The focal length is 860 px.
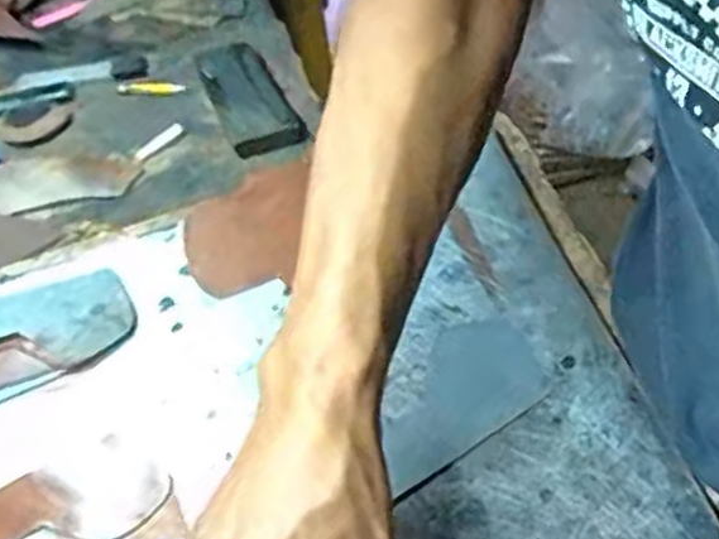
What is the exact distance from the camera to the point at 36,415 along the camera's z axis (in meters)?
0.492

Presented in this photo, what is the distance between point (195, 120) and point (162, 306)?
0.728ft

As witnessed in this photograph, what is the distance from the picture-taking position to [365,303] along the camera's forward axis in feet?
1.127

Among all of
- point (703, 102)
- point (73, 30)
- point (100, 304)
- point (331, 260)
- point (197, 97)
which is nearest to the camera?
point (703, 102)

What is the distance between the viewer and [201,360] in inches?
19.60

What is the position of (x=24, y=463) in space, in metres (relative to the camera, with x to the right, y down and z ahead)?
(-0.177, 0.104, 0.471)

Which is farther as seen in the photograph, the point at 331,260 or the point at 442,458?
the point at 442,458

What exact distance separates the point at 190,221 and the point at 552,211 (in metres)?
0.236

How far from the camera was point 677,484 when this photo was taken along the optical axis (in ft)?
1.283

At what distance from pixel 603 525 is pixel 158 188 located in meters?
0.418

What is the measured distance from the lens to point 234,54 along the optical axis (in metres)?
0.761

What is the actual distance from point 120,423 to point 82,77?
40.2cm

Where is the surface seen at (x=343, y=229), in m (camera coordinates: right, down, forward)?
(-0.006, -0.016, 0.360)

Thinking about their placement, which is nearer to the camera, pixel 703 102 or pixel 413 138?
pixel 703 102

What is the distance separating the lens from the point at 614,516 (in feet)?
1.277

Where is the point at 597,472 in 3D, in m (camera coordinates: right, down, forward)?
(0.116, 0.099, 0.407)

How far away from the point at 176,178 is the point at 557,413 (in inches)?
14.29

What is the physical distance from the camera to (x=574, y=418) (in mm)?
428

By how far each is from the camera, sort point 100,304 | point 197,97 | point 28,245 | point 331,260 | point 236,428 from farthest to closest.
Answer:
point 197,97, point 28,245, point 100,304, point 236,428, point 331,260

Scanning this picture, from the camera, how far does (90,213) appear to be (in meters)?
0.649

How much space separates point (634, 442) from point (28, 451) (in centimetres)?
31.9

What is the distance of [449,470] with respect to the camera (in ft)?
1.391
